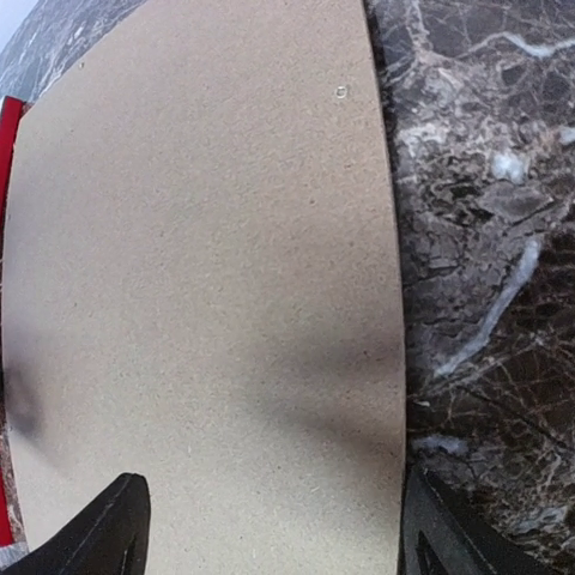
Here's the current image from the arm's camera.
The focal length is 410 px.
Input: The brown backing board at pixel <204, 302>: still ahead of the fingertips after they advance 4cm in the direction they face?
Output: yes
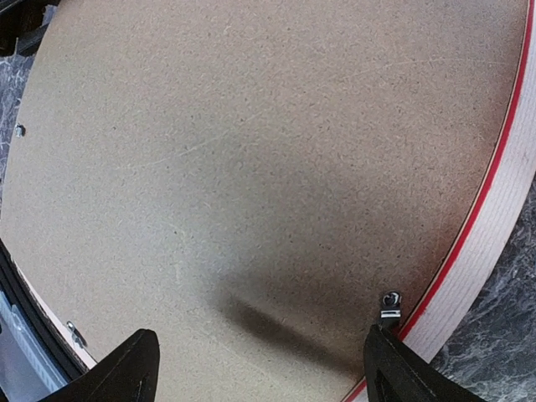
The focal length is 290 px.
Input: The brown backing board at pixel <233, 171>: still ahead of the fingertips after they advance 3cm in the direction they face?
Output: yes
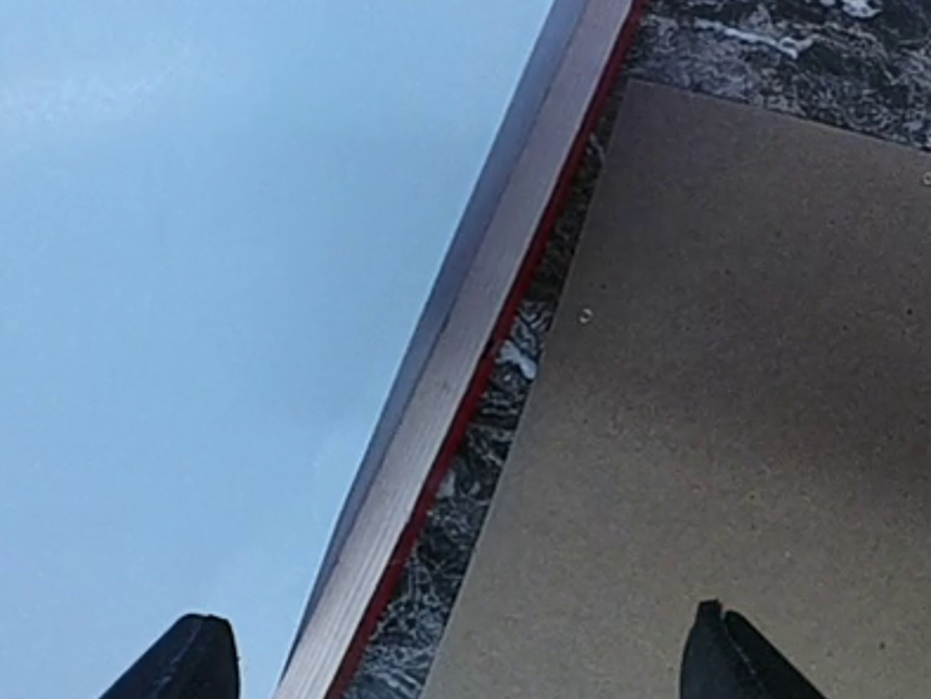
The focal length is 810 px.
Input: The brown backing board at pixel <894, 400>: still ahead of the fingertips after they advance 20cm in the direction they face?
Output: no
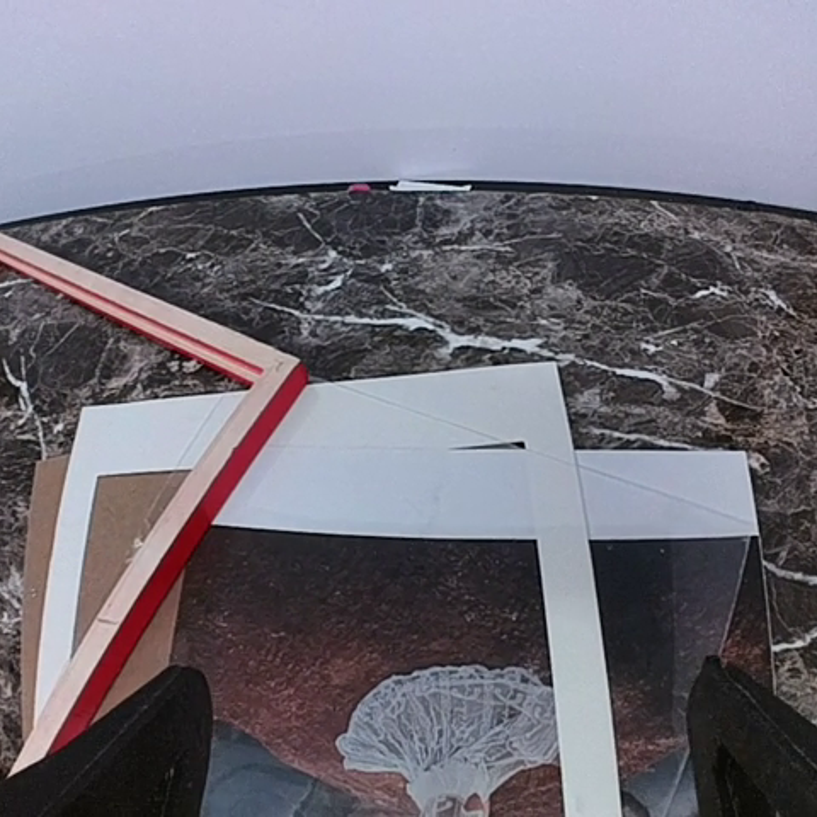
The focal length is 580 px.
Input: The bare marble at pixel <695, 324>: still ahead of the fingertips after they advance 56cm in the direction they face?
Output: no
